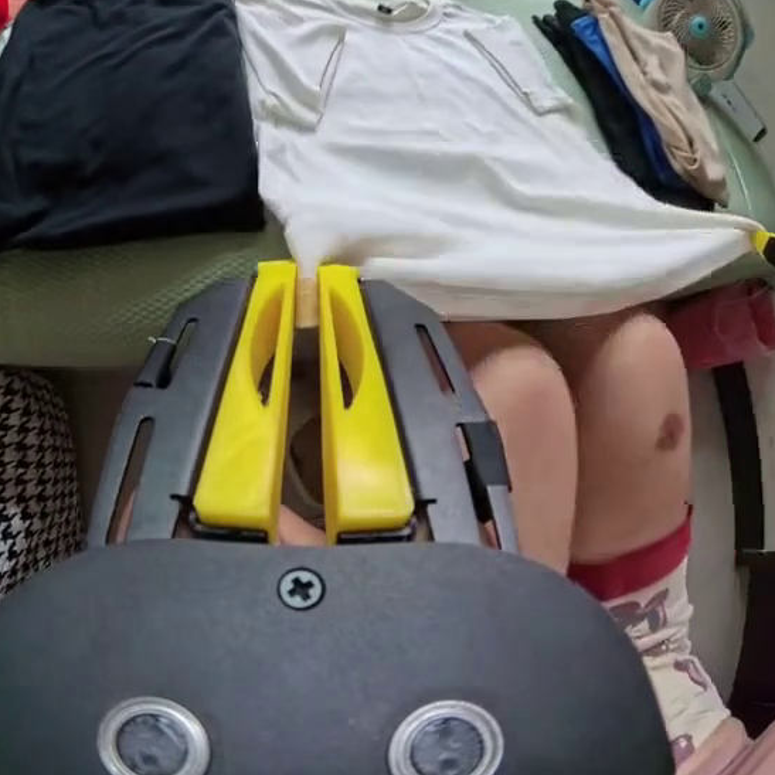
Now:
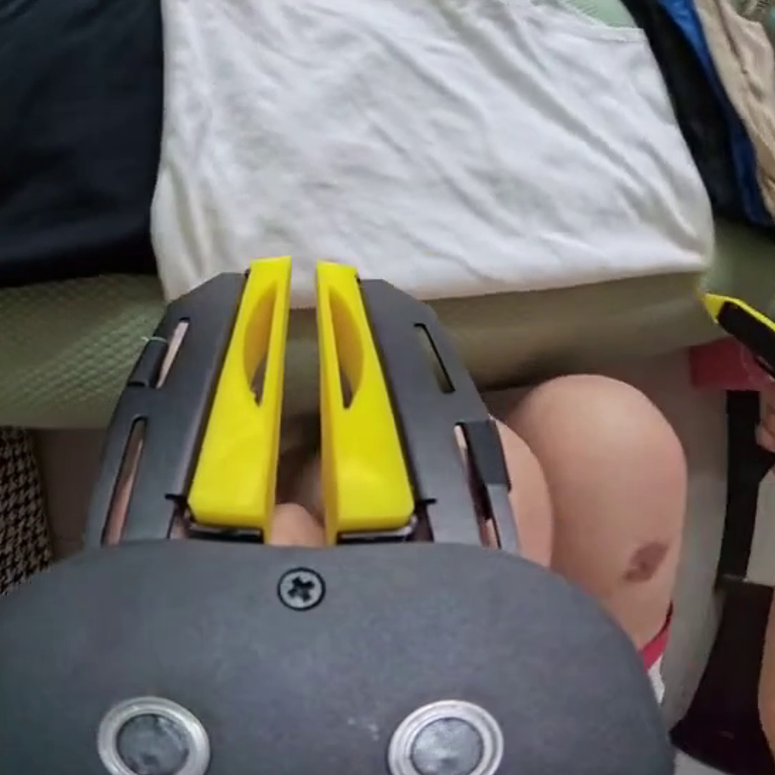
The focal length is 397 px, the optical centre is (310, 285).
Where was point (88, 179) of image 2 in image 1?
[188, 170]
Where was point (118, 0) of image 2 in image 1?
[194, 60]
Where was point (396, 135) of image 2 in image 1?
[382, 145]
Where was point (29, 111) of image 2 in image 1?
[142, 127]
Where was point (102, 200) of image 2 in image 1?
[203, 181]
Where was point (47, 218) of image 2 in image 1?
[161, 193]
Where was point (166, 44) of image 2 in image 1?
[231, 90]
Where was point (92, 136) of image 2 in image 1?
[189, 145]
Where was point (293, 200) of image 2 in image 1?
[320, 185]
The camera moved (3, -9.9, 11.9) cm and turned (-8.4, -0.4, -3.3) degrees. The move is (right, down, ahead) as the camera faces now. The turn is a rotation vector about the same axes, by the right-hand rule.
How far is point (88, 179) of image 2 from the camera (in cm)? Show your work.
Same point in image 1: (188, 170)
Lens distortion: too large to triangulate
Depth ≈ 21.1 cm
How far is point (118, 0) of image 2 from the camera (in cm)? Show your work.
Same point in image 1: (194, 60)
Lens distortion: too large to triangulate
Depth ≈ 22.0 cm
